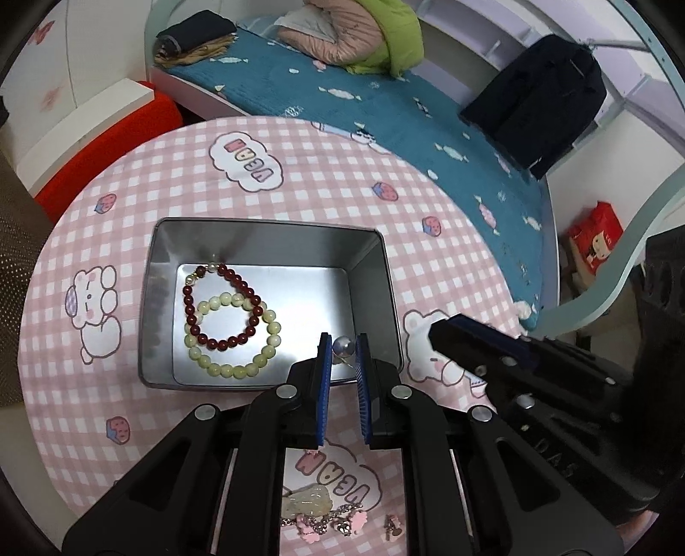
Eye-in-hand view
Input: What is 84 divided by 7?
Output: 84 divided by 7 is 12.
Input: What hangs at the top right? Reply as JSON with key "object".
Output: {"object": "black garment"}
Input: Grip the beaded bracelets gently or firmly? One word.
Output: Gently
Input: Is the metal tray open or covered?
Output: The metal tray is open.
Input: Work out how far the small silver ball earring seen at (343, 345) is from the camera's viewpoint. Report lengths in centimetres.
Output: 12.7
